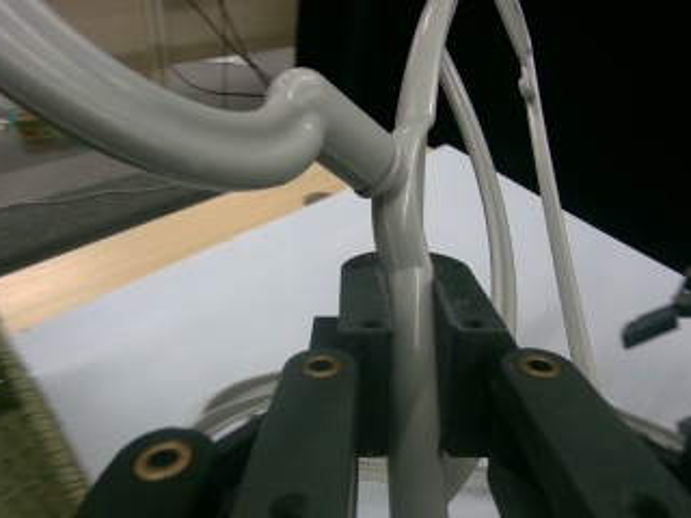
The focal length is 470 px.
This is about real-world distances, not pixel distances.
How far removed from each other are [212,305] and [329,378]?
15.59 inches

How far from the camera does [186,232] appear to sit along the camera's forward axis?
1.770 feet

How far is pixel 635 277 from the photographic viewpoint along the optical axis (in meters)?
0.55

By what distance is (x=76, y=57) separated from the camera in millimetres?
54

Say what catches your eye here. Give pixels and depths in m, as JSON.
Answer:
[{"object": "grey bar", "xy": [407, 357], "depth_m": 0.085}]

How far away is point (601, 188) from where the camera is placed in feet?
3.57

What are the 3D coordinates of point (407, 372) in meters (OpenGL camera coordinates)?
(0.011, -0.020, -0.084)

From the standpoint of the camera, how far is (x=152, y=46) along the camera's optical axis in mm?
1555

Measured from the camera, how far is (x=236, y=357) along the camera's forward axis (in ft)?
1.33

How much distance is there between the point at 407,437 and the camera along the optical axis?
8.1 centimetres

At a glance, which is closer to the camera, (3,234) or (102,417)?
(102,417)

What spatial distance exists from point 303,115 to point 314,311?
1.264 ft

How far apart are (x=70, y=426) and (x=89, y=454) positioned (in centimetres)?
2.9

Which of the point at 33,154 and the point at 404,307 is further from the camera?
the point at 33,154

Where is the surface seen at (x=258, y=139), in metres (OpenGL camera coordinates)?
(-0.013, 0.017, -0.068)

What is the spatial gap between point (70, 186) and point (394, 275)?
6.053ft

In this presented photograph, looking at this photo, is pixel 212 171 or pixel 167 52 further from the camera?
pixel 167 52

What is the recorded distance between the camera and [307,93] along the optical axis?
76 millimetres
